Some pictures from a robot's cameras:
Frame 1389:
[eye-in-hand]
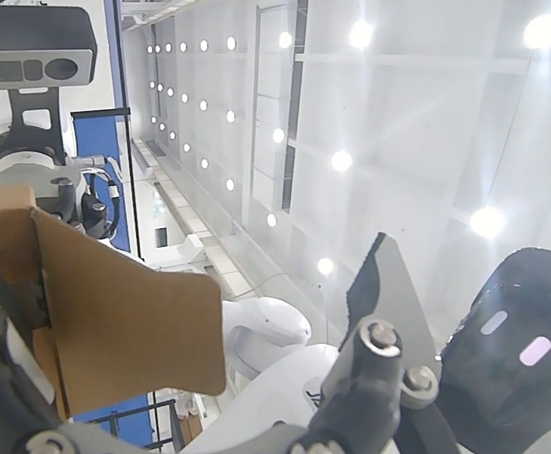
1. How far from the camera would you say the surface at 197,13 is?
approximately 6.78 metres
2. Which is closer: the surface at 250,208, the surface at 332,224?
the surface at 332,224
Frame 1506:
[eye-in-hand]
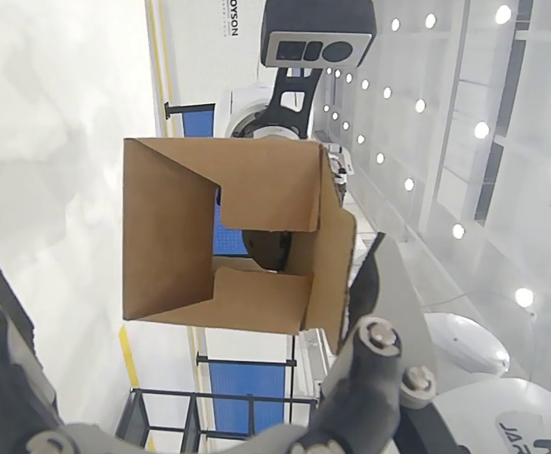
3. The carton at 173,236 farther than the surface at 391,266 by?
approximately 0.04 metres
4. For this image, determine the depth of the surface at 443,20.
approximately 5.77 metres
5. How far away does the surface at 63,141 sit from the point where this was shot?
approximately 0.32 metres
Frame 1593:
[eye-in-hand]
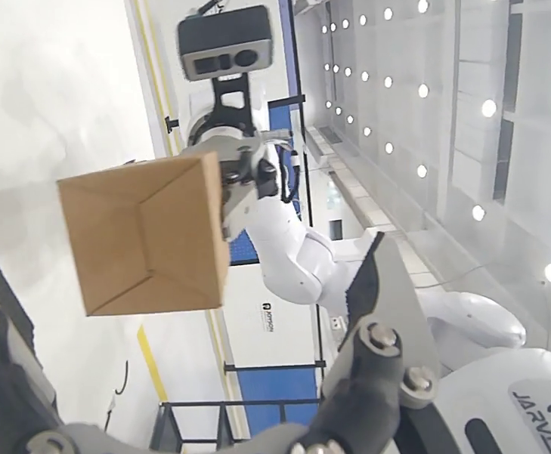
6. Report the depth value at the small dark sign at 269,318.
approximately 3.88 metres
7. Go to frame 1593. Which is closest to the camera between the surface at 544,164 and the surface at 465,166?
the surface at 544,164
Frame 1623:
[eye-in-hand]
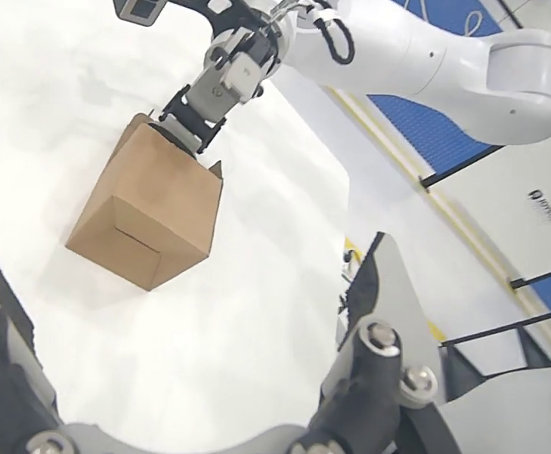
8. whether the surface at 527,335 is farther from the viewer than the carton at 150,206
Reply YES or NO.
YES
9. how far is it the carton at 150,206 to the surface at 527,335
approximately 2.19 metres
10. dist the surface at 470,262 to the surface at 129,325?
approximately 3.55 metres
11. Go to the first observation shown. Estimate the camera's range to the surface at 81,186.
approximately 0.21 metres
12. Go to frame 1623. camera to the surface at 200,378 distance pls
approximately 0.30 metres
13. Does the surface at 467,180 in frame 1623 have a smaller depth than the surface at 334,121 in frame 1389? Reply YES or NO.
YES
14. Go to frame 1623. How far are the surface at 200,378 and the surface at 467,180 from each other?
approximately 3.57 metres
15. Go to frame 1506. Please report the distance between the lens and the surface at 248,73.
approximately 2.85 metres
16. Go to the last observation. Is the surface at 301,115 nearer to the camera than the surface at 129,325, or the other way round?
the surface at 129,325
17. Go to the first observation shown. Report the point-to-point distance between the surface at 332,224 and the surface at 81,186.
approximately 5.24 metres
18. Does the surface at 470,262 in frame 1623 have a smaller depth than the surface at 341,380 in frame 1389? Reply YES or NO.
NO
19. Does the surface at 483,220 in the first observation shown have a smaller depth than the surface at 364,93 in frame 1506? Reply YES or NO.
YES
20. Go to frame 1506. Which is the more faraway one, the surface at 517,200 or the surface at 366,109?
the surface at 366,109
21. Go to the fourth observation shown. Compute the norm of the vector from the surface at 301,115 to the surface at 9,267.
approximately 2.33 metres
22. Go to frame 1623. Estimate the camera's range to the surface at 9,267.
approximately 0.21 metres
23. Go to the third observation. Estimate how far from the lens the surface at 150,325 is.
approximately 2.08 metres
